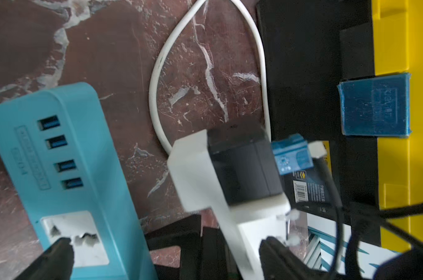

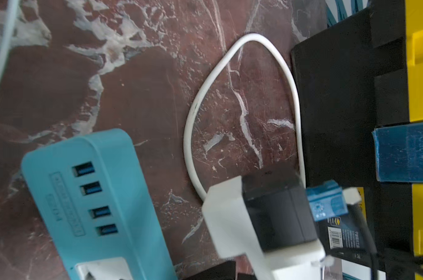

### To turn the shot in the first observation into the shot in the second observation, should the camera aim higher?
yes

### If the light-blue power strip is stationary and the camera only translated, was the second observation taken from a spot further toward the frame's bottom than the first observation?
no

